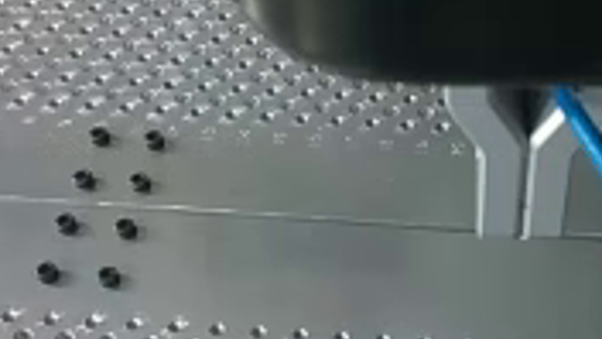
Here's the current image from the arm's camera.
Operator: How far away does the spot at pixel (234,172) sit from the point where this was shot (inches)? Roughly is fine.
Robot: ~23 inches
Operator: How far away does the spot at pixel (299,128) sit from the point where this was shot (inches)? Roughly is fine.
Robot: ~23 inches
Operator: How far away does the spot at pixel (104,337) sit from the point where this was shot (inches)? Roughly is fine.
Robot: ~20 inches
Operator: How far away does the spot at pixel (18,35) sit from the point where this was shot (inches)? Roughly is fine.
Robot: ~26 inches
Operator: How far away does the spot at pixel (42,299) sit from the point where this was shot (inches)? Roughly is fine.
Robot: ~21 inches
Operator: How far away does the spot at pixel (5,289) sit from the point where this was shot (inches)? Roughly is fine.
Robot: ~21 inches
